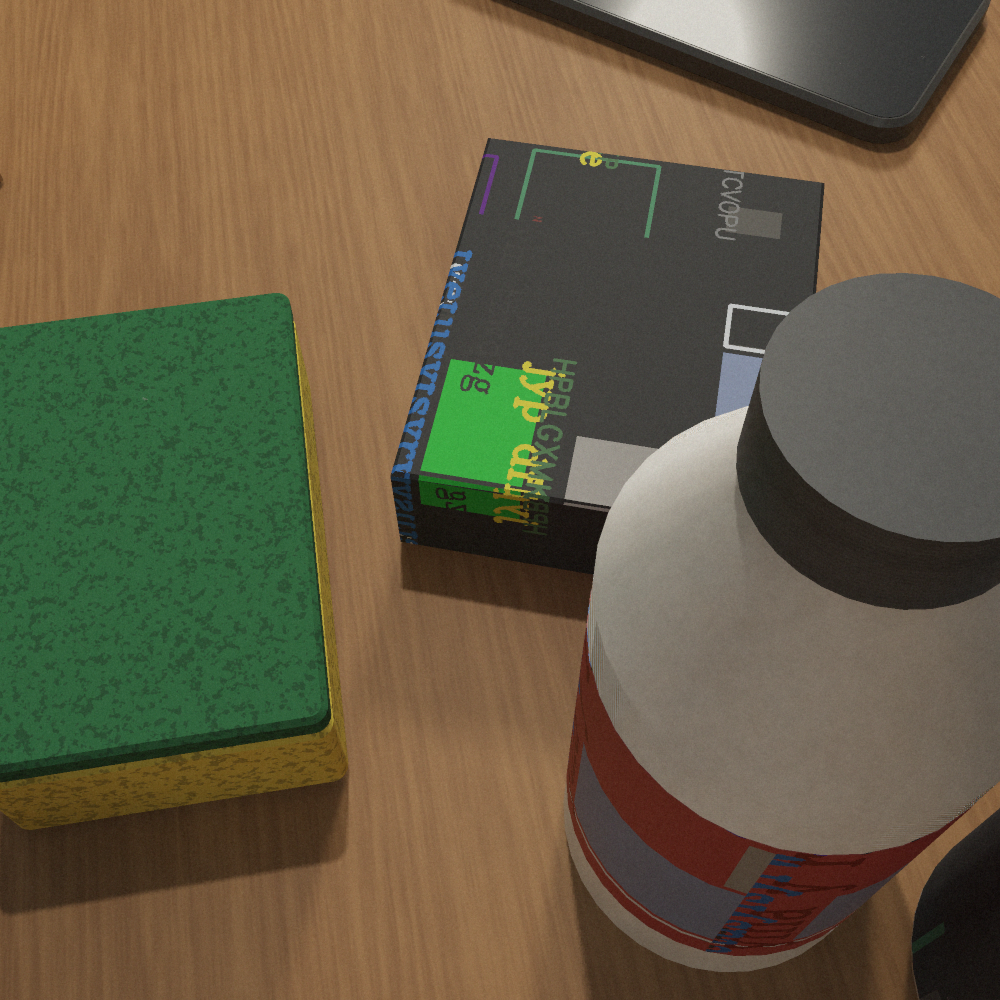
Question: From the viewpoint of this shot, is the bottle at x=798, y=633 under 2 inches away? Return a boolean.
Answer: false

Question: How far off is the box at x=589, y=339 from whoever took this picture? No need to be exact. Spell it out.
Answer: nine inches

Question: Find the depth of the surface at x=958, y=319. No need to be exact. Spell it out.
Answer: four inches

